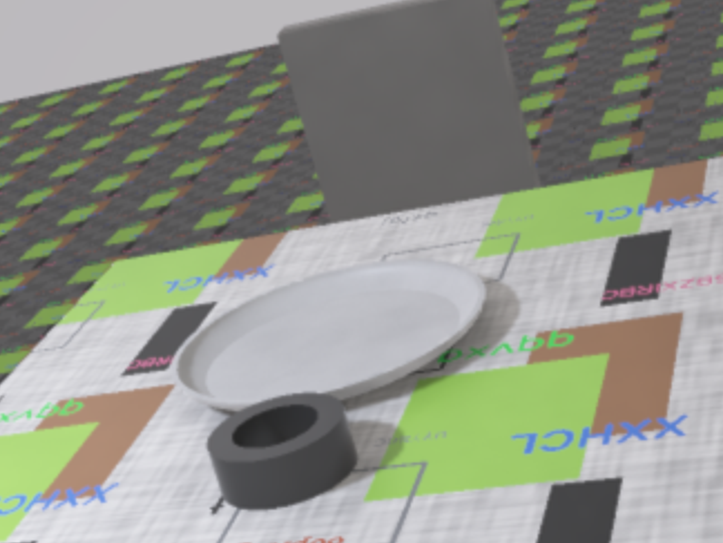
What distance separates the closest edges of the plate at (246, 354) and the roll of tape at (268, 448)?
0.5 in.

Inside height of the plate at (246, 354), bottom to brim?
0.3 in.

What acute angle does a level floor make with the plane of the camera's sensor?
71 degrees.

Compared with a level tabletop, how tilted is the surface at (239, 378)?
0 degrees.

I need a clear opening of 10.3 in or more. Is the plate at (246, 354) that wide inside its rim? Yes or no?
No.

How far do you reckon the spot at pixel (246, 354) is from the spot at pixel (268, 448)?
5.3 in.

